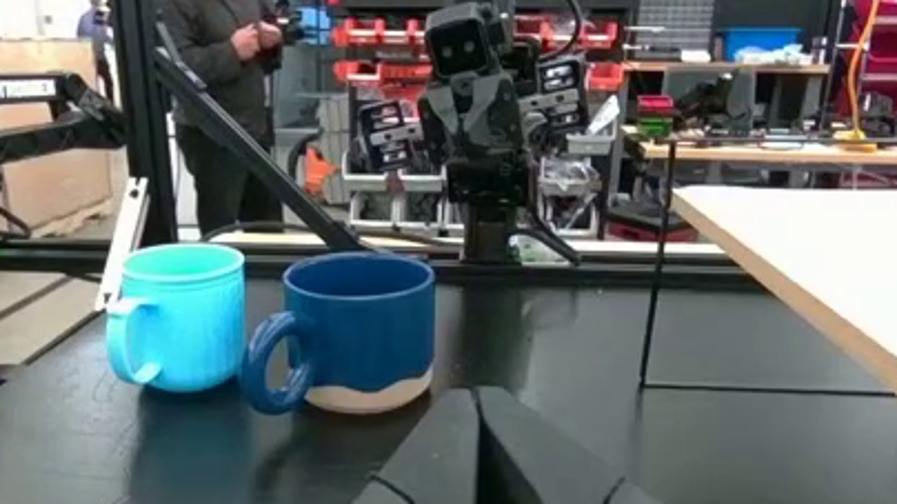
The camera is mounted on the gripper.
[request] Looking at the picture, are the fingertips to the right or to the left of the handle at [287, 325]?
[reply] right
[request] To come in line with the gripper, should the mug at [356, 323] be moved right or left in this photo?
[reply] right
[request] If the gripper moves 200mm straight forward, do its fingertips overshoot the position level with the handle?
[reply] No
